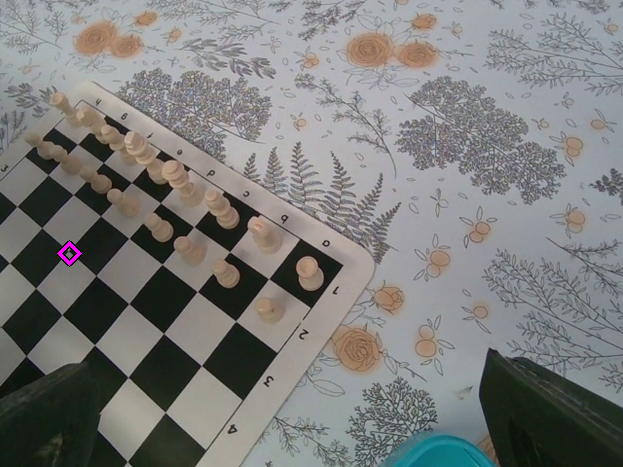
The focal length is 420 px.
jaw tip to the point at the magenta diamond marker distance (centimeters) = 30
